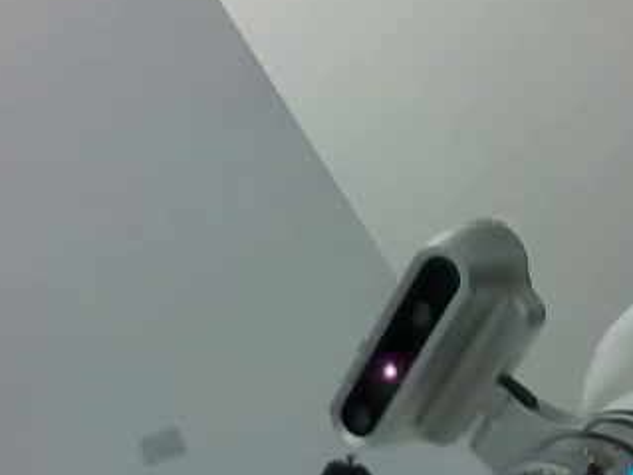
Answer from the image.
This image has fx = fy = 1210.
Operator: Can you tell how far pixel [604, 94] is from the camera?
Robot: approx. 73.4 inches
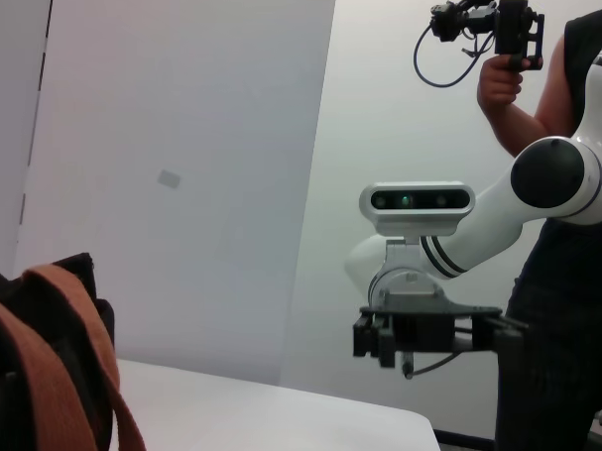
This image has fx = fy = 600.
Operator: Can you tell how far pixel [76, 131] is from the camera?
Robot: approx. 33.7 inches
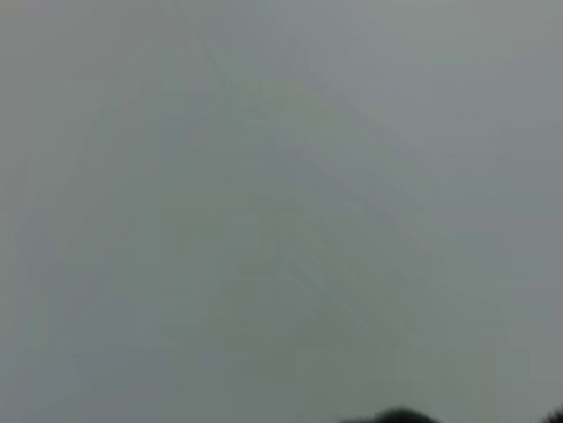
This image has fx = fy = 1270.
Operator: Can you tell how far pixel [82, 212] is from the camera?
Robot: approx. 16.7 inches
